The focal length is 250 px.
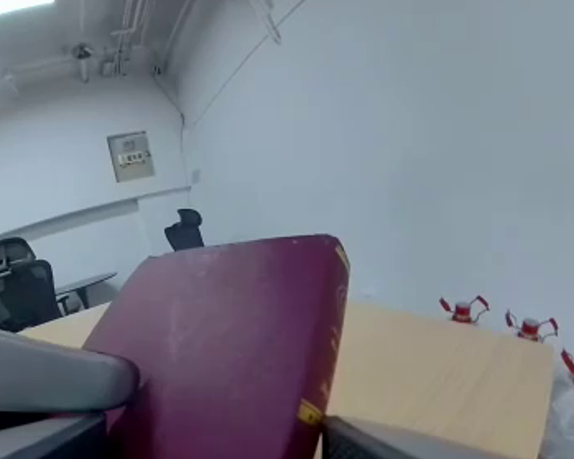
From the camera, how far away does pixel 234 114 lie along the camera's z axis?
6.653ft

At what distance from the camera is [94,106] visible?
85.85 inches

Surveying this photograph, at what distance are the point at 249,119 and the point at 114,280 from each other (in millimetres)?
2126

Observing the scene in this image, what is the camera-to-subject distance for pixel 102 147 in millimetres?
2228

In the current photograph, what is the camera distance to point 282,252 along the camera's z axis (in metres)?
0.106

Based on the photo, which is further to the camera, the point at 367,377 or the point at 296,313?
the point at 367,377

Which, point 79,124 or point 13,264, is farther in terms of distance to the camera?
point 79,124

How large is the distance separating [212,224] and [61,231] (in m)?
1.676

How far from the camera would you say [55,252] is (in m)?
1.847

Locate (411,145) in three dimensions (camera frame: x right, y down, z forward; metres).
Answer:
(0.549, -0.375, 1.110)

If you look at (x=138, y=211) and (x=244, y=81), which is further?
(x=138, y=211)

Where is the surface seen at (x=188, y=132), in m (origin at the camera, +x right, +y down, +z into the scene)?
(-1.064, -1.165, 2.725)

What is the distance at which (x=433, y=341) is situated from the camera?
292 mm

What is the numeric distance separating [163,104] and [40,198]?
1767 mm

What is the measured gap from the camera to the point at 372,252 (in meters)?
1.355

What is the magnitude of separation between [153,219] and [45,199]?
121.3 centimetres

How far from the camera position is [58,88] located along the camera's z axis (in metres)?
1.919

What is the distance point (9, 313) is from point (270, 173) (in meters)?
1.934

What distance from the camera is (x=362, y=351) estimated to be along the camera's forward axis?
11.44 inches

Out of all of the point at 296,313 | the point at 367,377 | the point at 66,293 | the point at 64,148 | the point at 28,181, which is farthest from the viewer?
the point at 64,148

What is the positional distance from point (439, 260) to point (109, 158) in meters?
2.946

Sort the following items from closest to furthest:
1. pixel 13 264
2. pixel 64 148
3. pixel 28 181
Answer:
pixel 13 264 → pixel 28 181 → pixel 64 148

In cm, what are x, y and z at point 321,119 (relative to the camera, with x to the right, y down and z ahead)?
(20.8, -61.9, 144.8)
